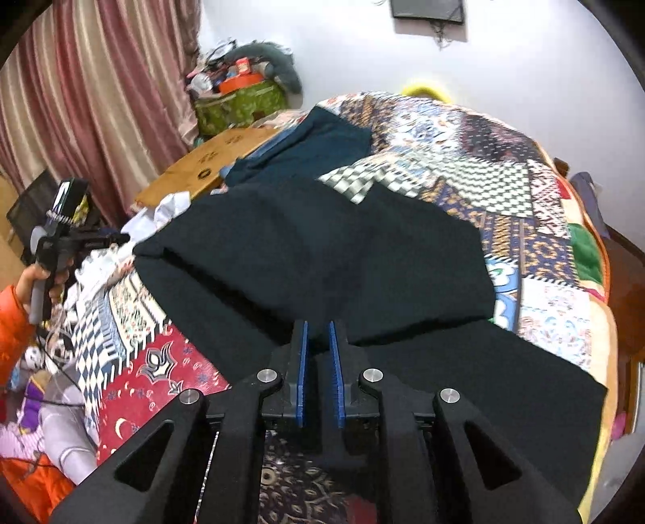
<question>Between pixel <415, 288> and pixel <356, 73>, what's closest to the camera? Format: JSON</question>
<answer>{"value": "pixel <415, 288>"}</answer>
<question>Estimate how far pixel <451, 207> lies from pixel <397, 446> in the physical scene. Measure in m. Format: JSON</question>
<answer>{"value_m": 0.365}</answer>
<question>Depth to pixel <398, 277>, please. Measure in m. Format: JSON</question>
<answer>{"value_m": 0.211}</answer>
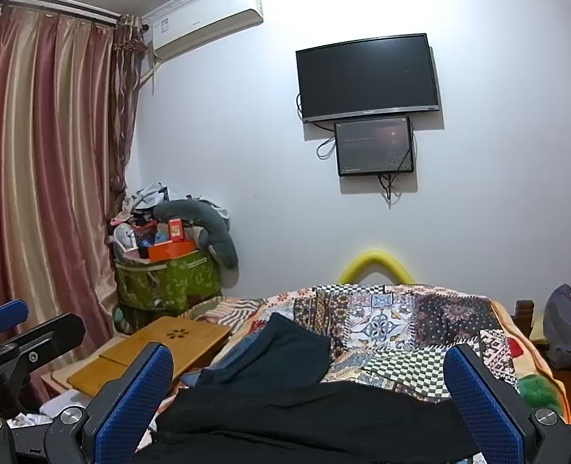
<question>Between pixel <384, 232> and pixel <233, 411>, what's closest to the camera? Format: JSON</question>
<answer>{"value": "pixel <233, 411>"}</answer>
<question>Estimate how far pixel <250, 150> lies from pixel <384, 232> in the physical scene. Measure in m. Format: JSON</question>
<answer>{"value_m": 0.909}</answer>
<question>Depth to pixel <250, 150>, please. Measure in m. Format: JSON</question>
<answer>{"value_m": 1.894}</answer>
